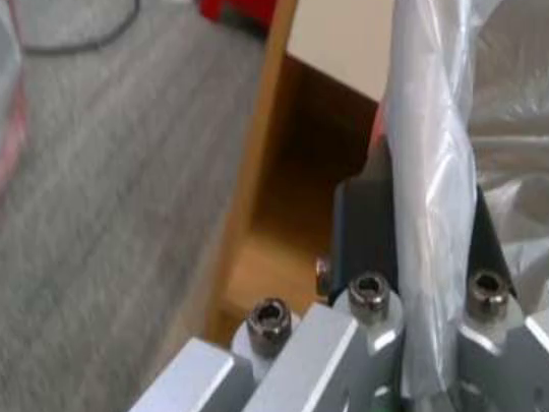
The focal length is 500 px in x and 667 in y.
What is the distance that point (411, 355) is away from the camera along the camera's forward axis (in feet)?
0.32

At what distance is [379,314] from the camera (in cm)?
9.5

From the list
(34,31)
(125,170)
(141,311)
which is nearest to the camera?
(141,311)

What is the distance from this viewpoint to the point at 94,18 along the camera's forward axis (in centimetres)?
79.9

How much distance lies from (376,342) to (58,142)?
2.016 feet

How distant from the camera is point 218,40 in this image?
0.86 metres

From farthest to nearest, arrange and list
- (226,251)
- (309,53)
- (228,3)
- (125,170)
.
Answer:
1. (228,3)
2. (125,170)
3. (226,251)
4. (309,53)

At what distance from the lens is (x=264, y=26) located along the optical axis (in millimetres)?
929

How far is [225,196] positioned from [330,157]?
14.2cm

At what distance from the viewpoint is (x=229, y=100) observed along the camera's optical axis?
77.8cm

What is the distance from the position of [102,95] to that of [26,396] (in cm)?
33.7

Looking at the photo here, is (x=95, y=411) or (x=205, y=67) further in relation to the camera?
(x=205, y=67)

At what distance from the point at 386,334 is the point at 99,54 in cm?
73.4

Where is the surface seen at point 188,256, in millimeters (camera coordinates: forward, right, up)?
(590, -94, -42)

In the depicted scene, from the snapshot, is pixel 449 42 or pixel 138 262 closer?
pixel 449 42

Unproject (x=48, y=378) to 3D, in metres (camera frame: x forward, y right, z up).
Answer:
(0.477, -0.194, -0.112)

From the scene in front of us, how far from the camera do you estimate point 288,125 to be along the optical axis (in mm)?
612

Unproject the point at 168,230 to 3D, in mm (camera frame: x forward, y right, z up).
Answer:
(606, -120, -20)

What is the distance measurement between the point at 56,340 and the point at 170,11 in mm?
508

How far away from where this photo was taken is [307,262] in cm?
53.9

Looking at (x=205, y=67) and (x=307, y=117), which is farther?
(x=205, y=67)

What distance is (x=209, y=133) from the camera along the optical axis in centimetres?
72.3

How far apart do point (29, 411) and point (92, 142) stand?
0.27 meters
